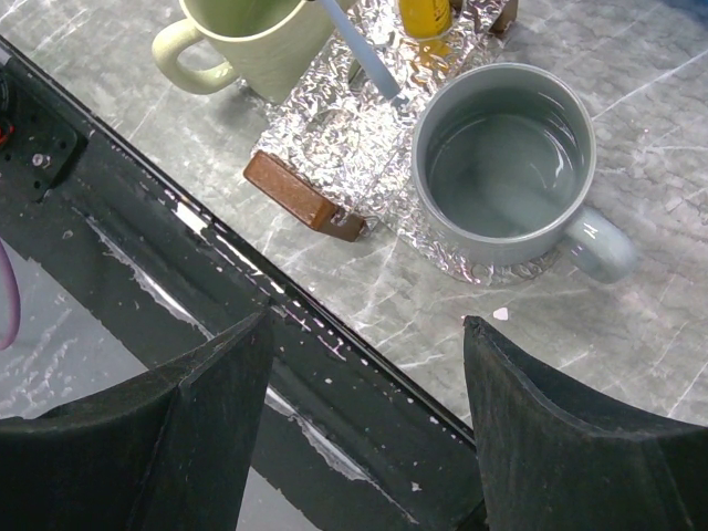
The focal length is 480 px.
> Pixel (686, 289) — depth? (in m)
0.282
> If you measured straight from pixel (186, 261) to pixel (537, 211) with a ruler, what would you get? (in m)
0.260
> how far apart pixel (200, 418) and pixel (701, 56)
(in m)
0.352
